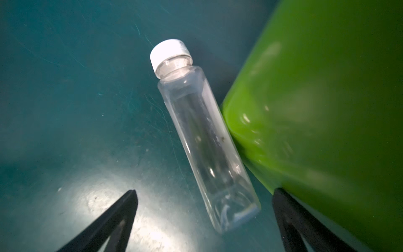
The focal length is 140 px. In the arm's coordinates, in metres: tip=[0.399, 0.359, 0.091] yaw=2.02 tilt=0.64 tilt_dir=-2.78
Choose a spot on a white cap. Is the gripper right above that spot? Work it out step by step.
White cap: at (169, 52)
Going straight down, the gripper lands at: (198, 187)
Gap right in the image ≈ -0.028 m
Gap up in the image ≈ 0.111 m
Image right, in the arm's axes = (cos(yaw), sin(yaw)) = (cos(2.02), sin(2.02)) = (-0.434, 0.901)
Image up, in the arm's axes = (-sin(yaw), cos(yaw)) = (-0.901, -0.434)
Move = gap right × image right + gap up × image up = -0.028 × (-0.434, 0.901) + 0.111 × (-0.901, -0.434) = (-0.088, -0.073) m
Target = tip + move = (0.399, 0.359) + (-0.088, -0.073) = (0.311, 0.286) m
Length of the move = √((-0.088)² + (-0.073)²) = 0.114 m
Lined up (within 0.02 m)? 0.114 ≥ 0.02, so no
